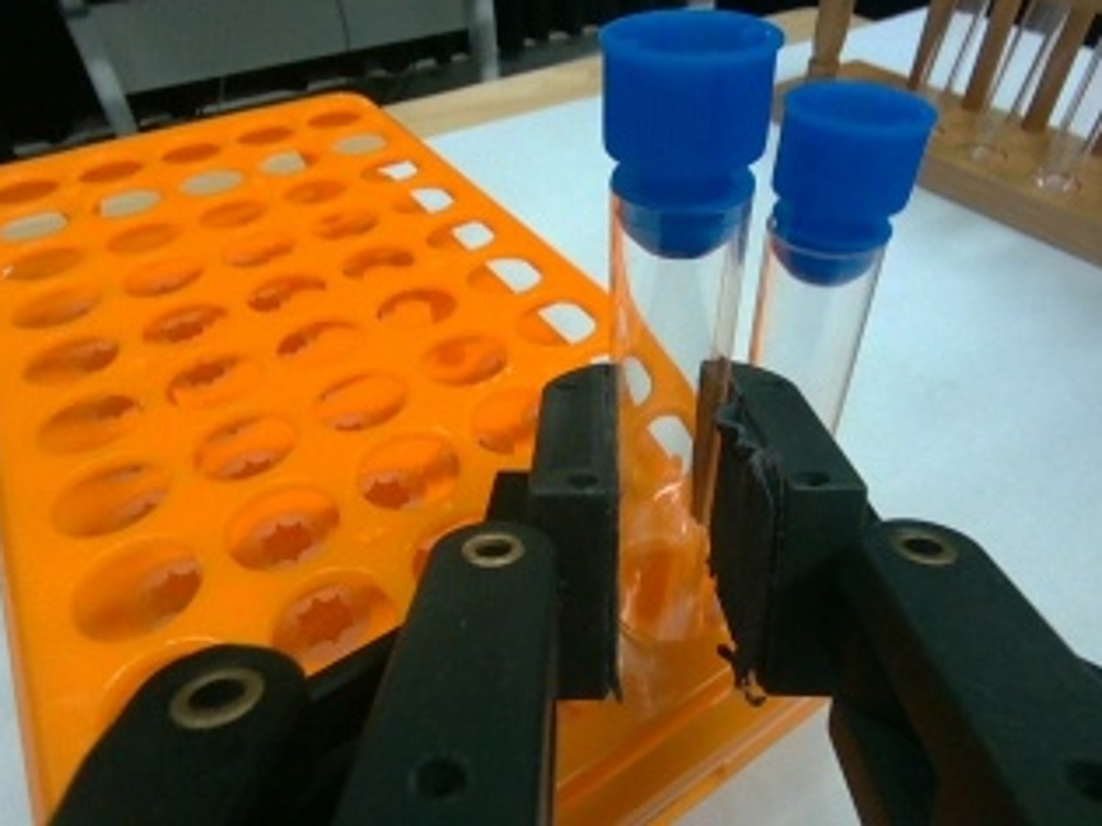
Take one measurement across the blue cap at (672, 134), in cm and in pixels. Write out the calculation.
Real size ~ 1.2 cm
Opposite edges: (606, 134), (764, 134)
Size in pixels = 764 - 606 = 158 px
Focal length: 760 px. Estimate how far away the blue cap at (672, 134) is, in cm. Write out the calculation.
Depth = focal length * real size / size in pixels = 760 * 1.2 / 158 = 5.8 cm
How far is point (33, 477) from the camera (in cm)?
13.3
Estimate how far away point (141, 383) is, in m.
0.15
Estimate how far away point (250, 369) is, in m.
0.16
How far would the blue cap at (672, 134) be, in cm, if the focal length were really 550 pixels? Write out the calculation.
Depth = focal length * real size / size in pixels = 550 * 1.2 / 158 = 4.2 cm
